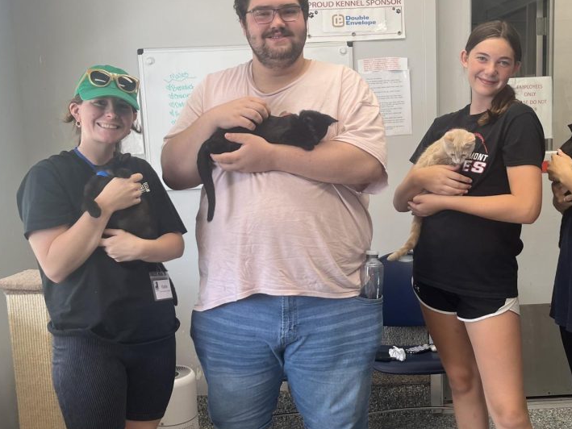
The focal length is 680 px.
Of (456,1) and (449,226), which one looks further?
(456,1)

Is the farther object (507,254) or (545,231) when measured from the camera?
(545,231)

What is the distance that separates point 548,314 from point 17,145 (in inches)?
96.8

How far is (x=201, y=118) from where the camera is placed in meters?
1.70

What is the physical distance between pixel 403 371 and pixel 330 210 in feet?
3.29

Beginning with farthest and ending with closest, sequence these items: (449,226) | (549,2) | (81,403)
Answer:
1. (549,2)
2. (449,226)
3. (81,403)

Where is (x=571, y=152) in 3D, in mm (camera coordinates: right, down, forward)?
(806, -177, 1879)

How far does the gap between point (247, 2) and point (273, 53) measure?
144 millimetres

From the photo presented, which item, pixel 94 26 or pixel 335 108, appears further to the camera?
pixel 94 26

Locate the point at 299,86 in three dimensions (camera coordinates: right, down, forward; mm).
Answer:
(36, -323, 1731)

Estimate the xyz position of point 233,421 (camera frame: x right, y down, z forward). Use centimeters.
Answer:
(-15, 58, 193)

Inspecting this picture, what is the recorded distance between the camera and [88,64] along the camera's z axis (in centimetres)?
299

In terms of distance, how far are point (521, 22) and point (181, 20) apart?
147 cm

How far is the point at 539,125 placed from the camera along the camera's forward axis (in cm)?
178

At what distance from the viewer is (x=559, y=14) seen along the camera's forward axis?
2925mm

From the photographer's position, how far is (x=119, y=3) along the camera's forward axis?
9.64ft

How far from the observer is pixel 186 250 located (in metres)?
3.03

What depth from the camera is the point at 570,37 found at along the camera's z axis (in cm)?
293

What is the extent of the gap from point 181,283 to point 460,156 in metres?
1.61

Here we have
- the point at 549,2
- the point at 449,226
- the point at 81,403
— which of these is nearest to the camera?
the point at 81,403

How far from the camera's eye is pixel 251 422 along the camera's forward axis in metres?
1.94

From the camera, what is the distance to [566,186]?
1.81 meters

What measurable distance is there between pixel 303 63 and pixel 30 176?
0.71 meters
